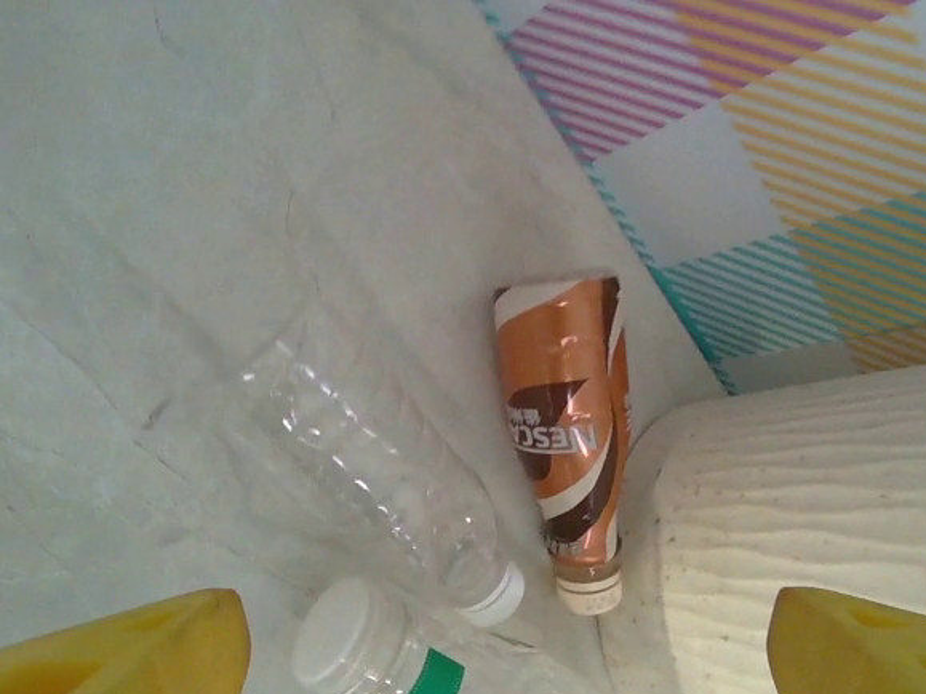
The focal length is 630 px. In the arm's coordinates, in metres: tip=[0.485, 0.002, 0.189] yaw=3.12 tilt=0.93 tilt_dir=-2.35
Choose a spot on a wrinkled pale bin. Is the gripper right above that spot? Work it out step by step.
Wrinkled pale bin: pixel (834, 514)
Going straight down, the gripper lands at: (175, 550)
Gap right in the image ≈ 0.202 m
Gap up in the image ≈ 0.009 m
Image right, in the arm's axes = (cos(yaw), sin(yaw)) = (cos(3.12), sin(3.12)) = (-1.000, 0.022)
Image up, in the arm's axes = (-sin(yaw), cos(yaw)) = (-0.022, -1.000)
Move = gap right · image right + gap up · image up = 0.202 · (-1.000, 0.022) + 0.009 · (-0.022, -1.000) = (-0.202, -0.005) m
Goal = tip + move = (0.485, 0.002) + (-0.202, -0.005) = (0.283, -0.003) m
Distance to move = √((-0.202)² + (-0.005)²) = 0.202 m
Lined up (within 0.02 m)? 0.202 ≥ 0.02, so no
